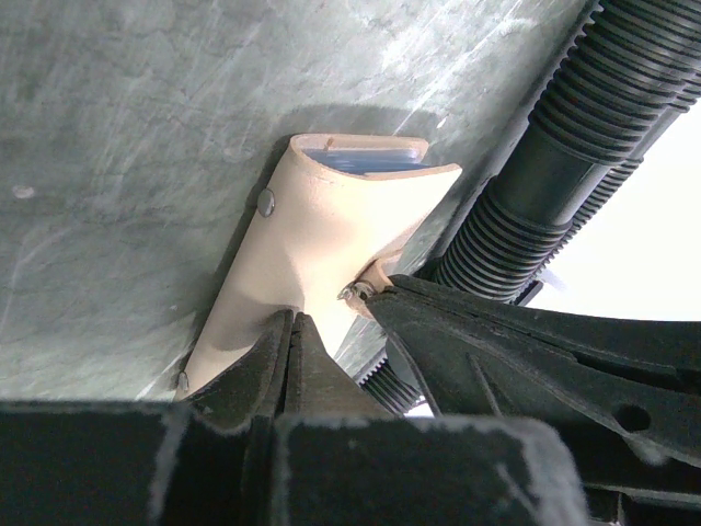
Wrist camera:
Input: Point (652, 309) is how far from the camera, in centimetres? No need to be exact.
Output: About 80 cm
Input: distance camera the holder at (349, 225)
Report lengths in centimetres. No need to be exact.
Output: About 13 cm
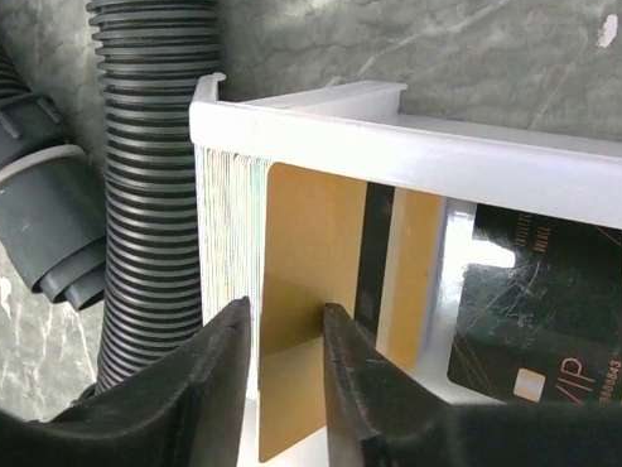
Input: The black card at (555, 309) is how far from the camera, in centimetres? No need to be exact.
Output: About 16 cm
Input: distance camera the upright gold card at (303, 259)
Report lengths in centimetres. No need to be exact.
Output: About 14 cm
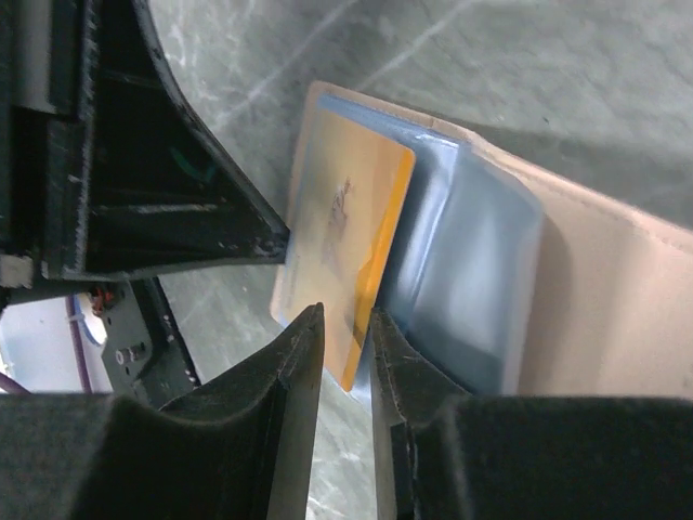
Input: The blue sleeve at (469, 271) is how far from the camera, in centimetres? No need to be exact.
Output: About 13 cm
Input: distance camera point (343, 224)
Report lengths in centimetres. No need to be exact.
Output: About 17 cm
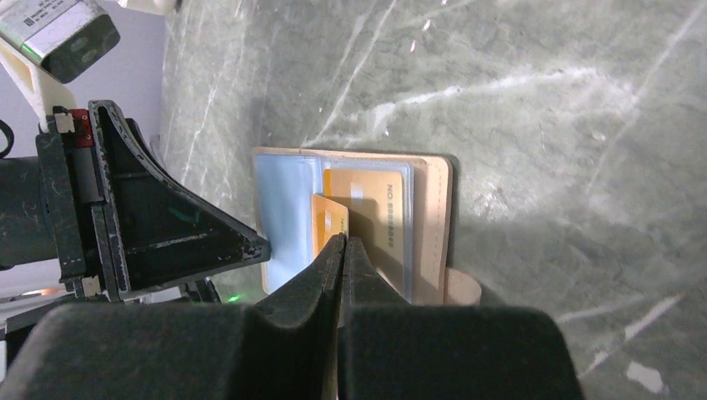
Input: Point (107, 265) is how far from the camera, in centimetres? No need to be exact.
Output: About 18 cm
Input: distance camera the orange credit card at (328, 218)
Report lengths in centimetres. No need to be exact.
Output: About 18 cm
